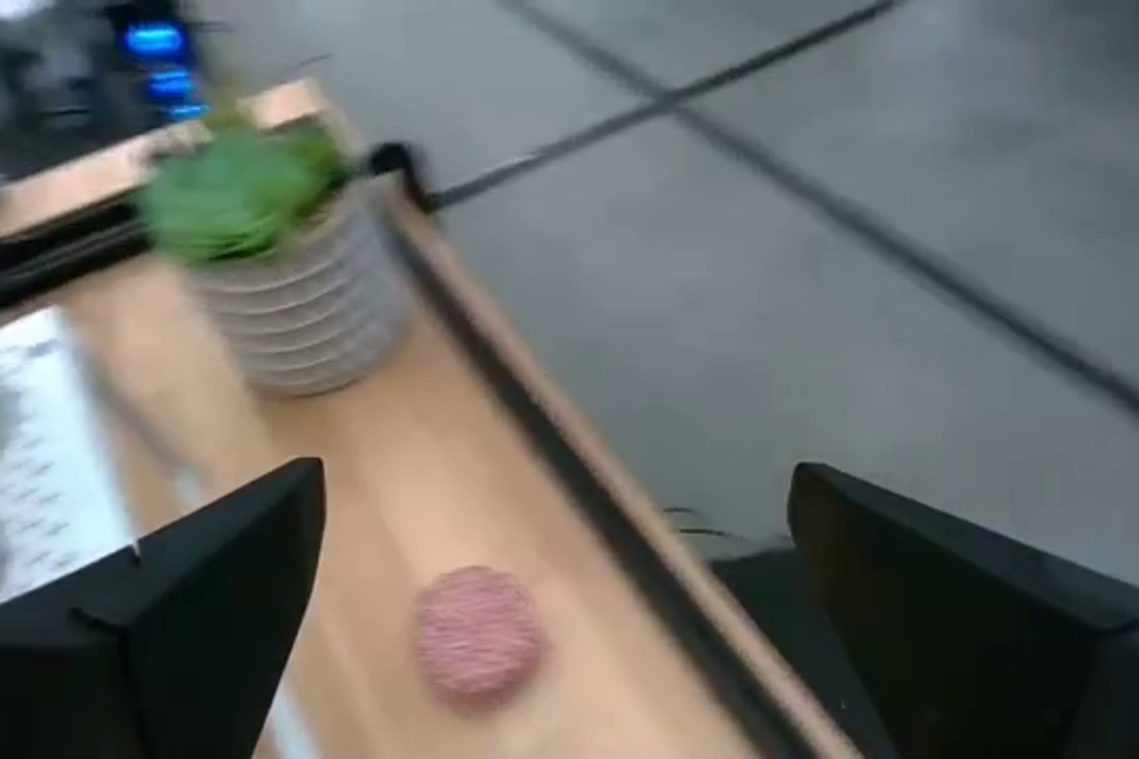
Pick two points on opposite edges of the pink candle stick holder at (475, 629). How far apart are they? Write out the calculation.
Physical size ≈ 6.1 cm
Edges: (417, 656), (537, 616)
Apparent size = sqrt((537 - 417)^2 + (656 - 616)^2) = 126 px
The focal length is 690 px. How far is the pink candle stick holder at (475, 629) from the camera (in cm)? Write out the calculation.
Distance = focal length * physical size / apparent size = 690 * 6.1 / 126 = 33.4 cm
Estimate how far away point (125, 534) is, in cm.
25.4
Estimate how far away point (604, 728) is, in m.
0.337
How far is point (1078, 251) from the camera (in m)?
1.697
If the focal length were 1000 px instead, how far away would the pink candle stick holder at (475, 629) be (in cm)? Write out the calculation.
Distance = focal length * physical size / apparent size = 1000 * 6.1 / 126 = 48.4 cm
